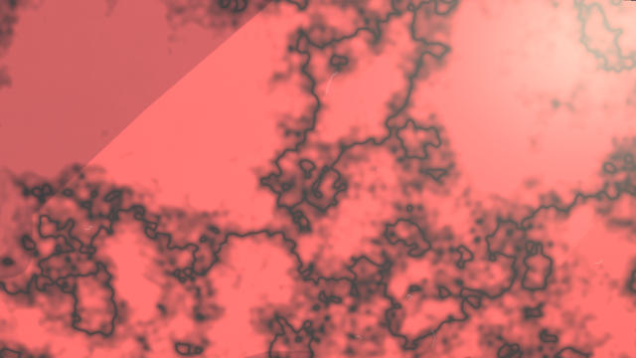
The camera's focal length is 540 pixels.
The spot at pixel column 468, row 310 sits 17.7 cm from the camera.
The distance from the camera to the spot at pixel column 92, row 322 comes out to 17.9 cm.
The spot at pixel column 500, row 39 lies at roughly 16.5 cm from the camera.
As far as I can tell, the spot at pixel column 397, row 289 is 17.6 cm from the camera.
The range from the camera to the spot at pixel column 515, row 37 is 16.5 cm.
